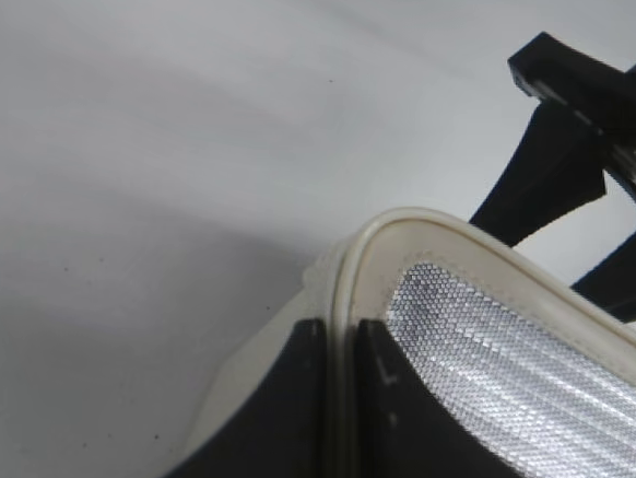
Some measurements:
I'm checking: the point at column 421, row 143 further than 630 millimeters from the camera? No.
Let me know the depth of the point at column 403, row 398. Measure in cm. I'd estimate 8.6 centimeters.
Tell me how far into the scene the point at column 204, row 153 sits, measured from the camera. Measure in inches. Depth: 11.1 inches.
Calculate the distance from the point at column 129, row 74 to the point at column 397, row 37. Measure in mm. Straight line: 176 millimeters.
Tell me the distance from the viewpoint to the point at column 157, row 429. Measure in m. About 0.230 meters from the camera.
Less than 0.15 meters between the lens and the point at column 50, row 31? No.
